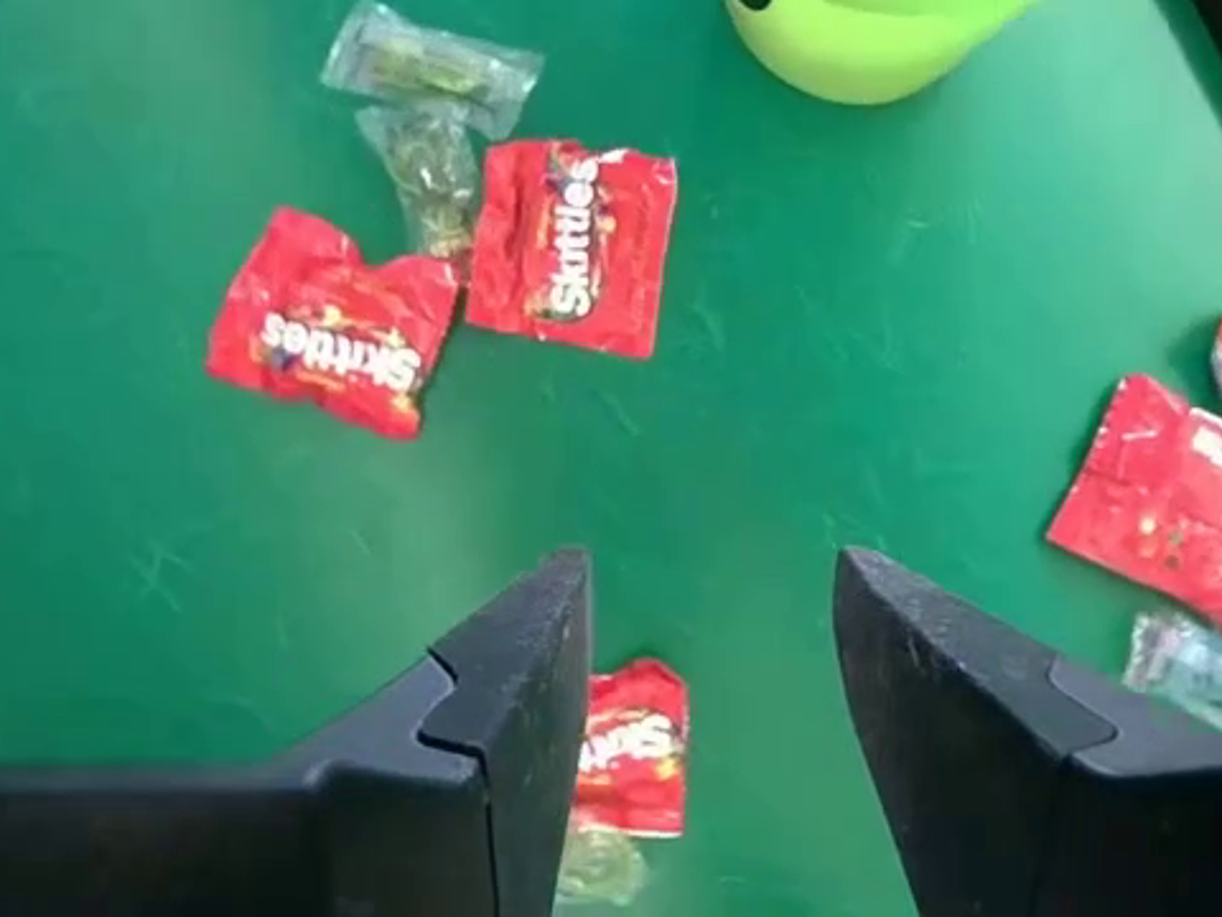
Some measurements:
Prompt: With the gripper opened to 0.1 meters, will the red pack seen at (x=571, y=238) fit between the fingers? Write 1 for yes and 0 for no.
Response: 1

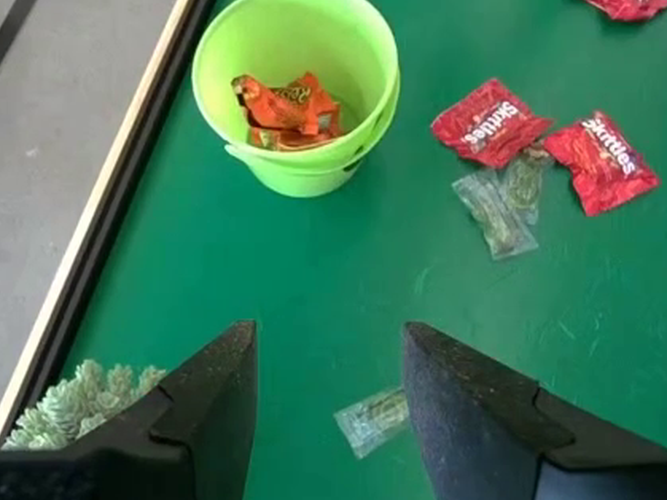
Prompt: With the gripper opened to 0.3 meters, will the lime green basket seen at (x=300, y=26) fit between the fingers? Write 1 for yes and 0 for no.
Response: 1

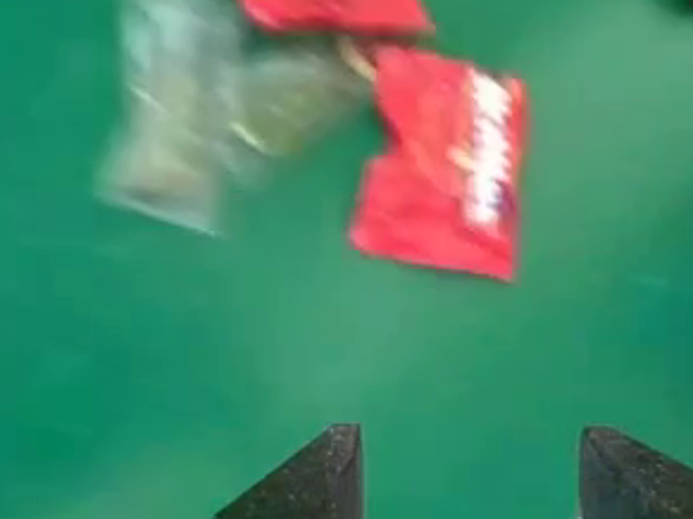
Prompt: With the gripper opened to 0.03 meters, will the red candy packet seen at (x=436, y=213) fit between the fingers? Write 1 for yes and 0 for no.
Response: 0

